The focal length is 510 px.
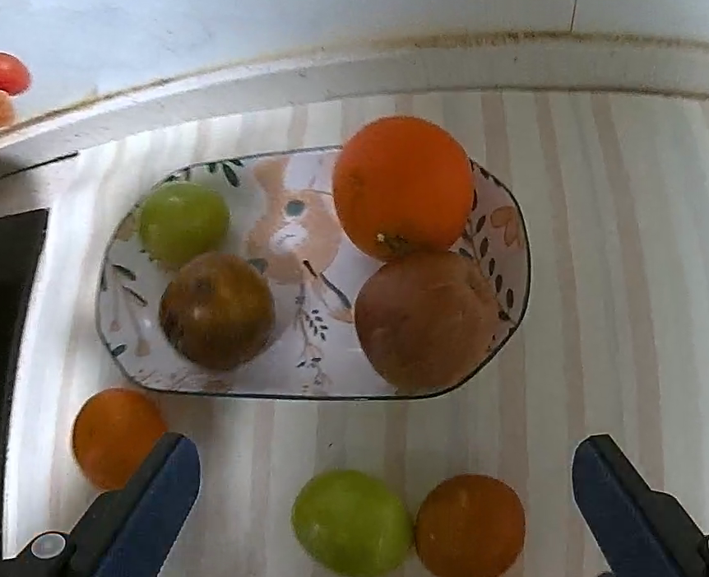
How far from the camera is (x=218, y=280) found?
10.28 inches

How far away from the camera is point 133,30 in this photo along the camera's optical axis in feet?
0.99

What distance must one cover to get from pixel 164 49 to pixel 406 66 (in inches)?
6.93

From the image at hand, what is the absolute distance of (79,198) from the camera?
1.273ft

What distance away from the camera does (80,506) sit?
0.29 meters

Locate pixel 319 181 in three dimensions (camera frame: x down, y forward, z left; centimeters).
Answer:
(-6.9, 32.1, 2.3)

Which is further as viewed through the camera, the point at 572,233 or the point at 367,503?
the point at 572,233

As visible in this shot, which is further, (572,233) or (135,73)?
(135,73)

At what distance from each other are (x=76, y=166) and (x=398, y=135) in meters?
0.32

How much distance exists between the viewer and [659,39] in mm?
281

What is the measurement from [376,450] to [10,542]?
1.005 ft

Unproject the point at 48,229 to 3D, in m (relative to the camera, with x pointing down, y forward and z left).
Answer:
(-0.053, 0.386, 0.270)

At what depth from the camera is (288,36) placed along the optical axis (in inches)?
12.54

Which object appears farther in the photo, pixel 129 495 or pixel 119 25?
pixel 119 25

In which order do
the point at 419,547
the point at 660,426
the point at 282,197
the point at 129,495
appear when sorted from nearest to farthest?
the point at 129,495
the point at 419,547
the point at 660,426
the point at 282,197

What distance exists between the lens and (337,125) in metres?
0.35

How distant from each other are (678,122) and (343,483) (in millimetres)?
333

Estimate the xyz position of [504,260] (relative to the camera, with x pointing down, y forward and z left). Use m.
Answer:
(-0.016, 0.273, -0.083)

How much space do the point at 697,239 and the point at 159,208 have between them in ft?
1.12

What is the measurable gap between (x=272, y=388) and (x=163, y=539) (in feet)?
0.61

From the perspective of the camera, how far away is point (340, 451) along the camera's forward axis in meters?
0.27

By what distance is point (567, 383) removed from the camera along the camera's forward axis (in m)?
0.26

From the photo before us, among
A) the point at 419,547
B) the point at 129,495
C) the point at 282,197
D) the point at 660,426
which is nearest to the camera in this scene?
the point at 129,495
